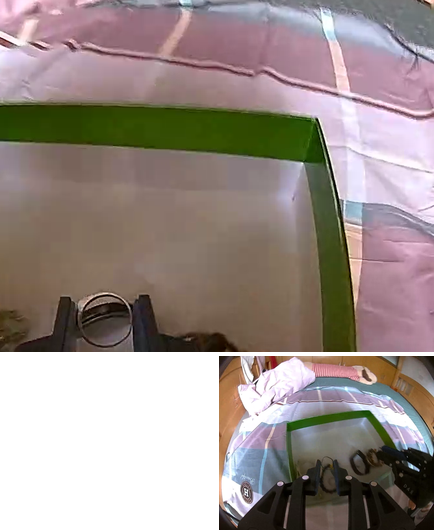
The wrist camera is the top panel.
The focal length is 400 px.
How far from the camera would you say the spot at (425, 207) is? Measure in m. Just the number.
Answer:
0.293
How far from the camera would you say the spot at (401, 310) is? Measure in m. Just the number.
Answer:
0.230
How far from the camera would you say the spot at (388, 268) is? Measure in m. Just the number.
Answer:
0.252
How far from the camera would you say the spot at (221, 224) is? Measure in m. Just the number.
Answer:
0.268
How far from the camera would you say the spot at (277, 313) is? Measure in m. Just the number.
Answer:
0.224
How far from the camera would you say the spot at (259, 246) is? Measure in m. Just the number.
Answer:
0.258
